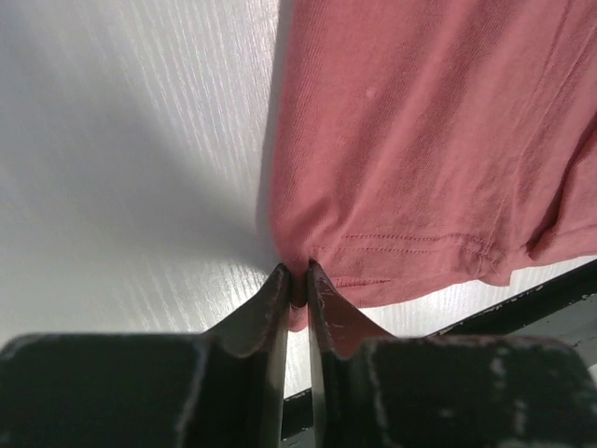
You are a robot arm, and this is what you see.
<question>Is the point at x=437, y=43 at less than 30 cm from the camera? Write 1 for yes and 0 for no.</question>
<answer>1</answer>
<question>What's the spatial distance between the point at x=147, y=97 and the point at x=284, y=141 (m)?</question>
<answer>Around 0.042 m</answer>
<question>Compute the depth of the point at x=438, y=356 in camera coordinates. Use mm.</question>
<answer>Around 31 mm</answer>
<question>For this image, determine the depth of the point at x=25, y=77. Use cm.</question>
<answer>Around 8.6 cm</answer>
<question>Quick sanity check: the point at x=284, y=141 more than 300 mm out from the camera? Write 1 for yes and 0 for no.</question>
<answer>0</answer>
